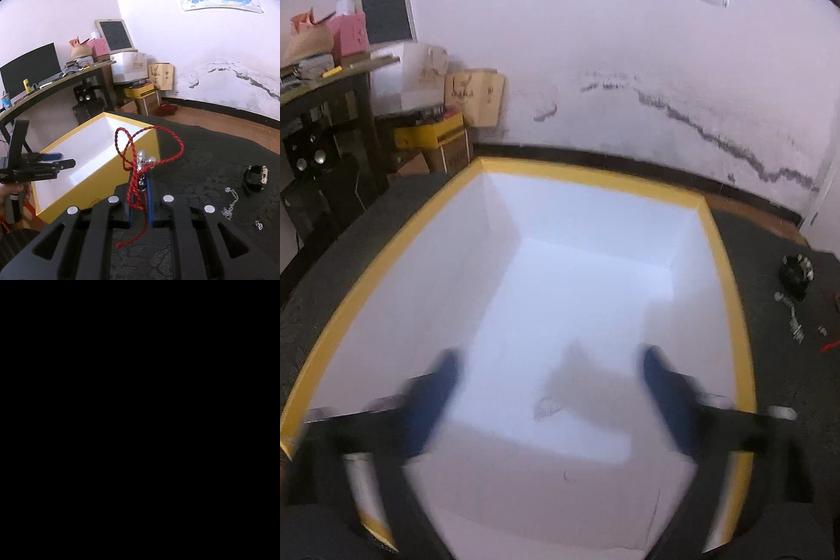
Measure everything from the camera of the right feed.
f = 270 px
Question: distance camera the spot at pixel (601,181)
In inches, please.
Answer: The spot at pixel (601,181) sits about 9.6 in away.

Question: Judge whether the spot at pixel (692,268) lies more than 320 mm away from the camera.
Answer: no

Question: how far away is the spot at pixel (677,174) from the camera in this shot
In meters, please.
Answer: The depth is 1.438 m.

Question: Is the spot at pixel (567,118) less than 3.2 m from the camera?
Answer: yes

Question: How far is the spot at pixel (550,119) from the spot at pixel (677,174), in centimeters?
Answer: It's about 83.6 cm.

